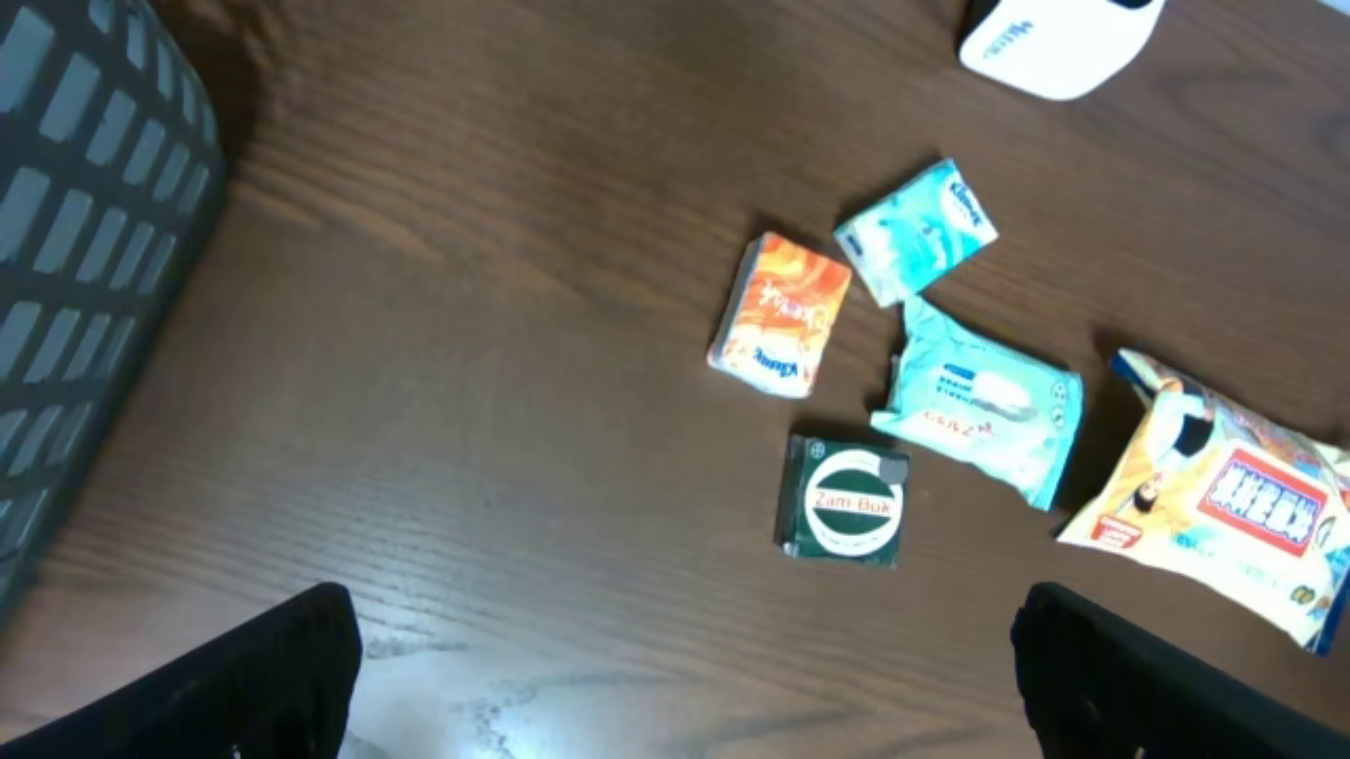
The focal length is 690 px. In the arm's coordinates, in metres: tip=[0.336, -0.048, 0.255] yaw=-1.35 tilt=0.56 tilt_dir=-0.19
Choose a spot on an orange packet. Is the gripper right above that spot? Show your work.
Orange packet: at (766, 351)
Going straight down, the gripper lands at: (552, 473)
Gap right in the image ≈ 0.104 m
Gap up in the image ≈ 0.063 m
Image right, in the arm's axes = (cos(yaw), sin(yaw)) = (cos(-1.35), sin(-1.35)) = (0.219, -0.976)
Image up, in the arm's axes = (-sin(yaw), cos(yaw)) = (0.976, 0.219)
Move = gap right * image right + gap up * image up = 0.104 * (0.219, -0.976) + 0.063 * (0.976, 0.219) = (0.084, -0.088) m
New position = tip + move = (0.336, -0.048) + (0.084, -0.088) = (0.420, -0.136) m
Length of the move = sqrt(0.084^2 + (-0.088)^2) = 0.122 m
Lined up (within 0.02 m)? 0.122 >= 0.02, so no
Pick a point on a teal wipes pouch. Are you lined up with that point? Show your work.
Teal wipes pouch: at (986, 403)
Going straight down, the gripper lands at: (552, 473)
Gap right in the image ≈ 0.228 m
Gap up in the image ≈ 0.037 m
Image right, in the arm's axes = (cos(yaw), sin(yaw)) = (cos(-1.35), sin(-1.35)) = (0.219, -0.976)
Image up, in the arm's axes = (-sin(yaw), cos(yaw)) = (0.976, 0.219)
Move = gap right * image right + gap up * image up = 0.228 * (0.219, -0.976) + 0.037 * (0.976, 0.219) = (0.086, -0.214) m
New position = tip + move = (0.336, -0.048) + (0.086, -0.214) = (0.422, -0.262) m
Length of the move = sqrt(0.086^2 + (-0.214)^2) = 0.231 m
Lined up (within 0.02 m)? 0.231 >= 0.02, so no
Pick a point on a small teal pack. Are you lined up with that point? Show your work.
Small teal pack: at (908, 241)
Going straight down, the gripper lands at: (552, 473)
Gap right in the image ≈ 0.184 m
Gap up in the image ≈ 0.124 m
Image right, in the arm's axes = (cos(yaw), sin(yaw)) = (cos(-1.35), sin(-1.35)) = (0.219, -0.976)
Image up, in the arm's axes = (-sin(yaw), cos(yaw)) = (0.976, 0.219)
Move = gap right * image right + gap up * image up = 0.184 * (0.219, -0.976) + 0.124 * (0.976, 0.219) = (0.161, -0.152) m
New position = tip + move = (0.336, -0.048) + (0.161, -0.152) = (0.497, -0.200) m
Length of the move = sqrt(0.161^2 + (-0.152)^2) = 0.221 m
Lined up (within 0.02 m)? 0.221 >= 0.02, so no
